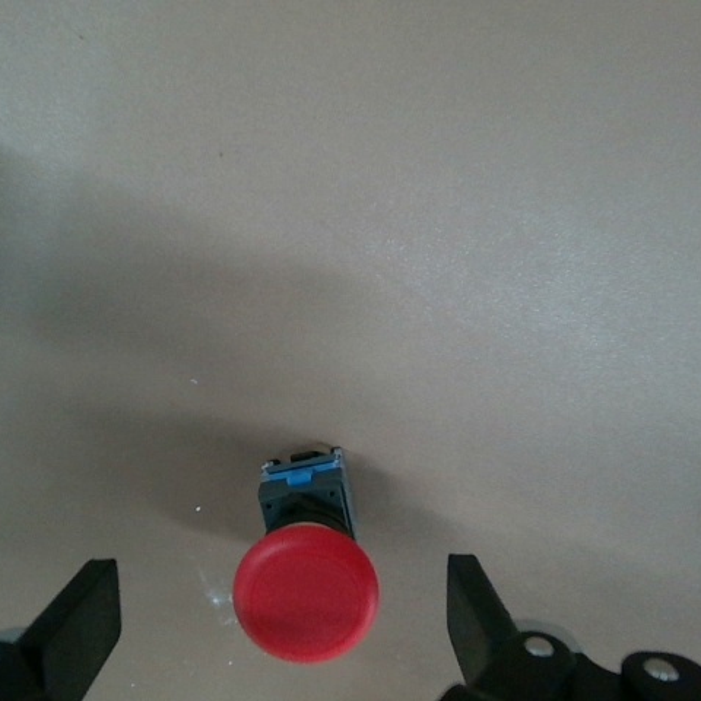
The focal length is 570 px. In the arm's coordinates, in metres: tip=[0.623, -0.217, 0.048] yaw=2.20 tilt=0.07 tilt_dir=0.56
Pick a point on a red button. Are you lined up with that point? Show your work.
Red button: pixel (305, 596)
Going straight down, the gripper lands at: (285, 570)
Error right in the picture ≈ 0.006 m
Error up in the picture ≈ -0.005 m
Picture right, in the arm's axes = (cos(yaw), sin(yaw)) = (cos(2.20), sin(2.20)) = (-0.589, 0.808)
Picture up, in the arm's axes = (-sin(yaw), cos(yaw)) = (-0.808, -0.589)
Move = error right * picture right + error up * picture up = 0.006 * (-0.589, 0.808) + (-0.005) * (-0.808, -0.589) = (0.001, 0.008) m
Goal = tip + move = (0.623, -0.217) + (0.001, 0.008) = (0.624, -0.209) m
Length of the move = sqrt(0.001^2 + 0.008^2) = 0.008 m
Lined up (within 0.02 m)? 0.008 < 0.02, so yes
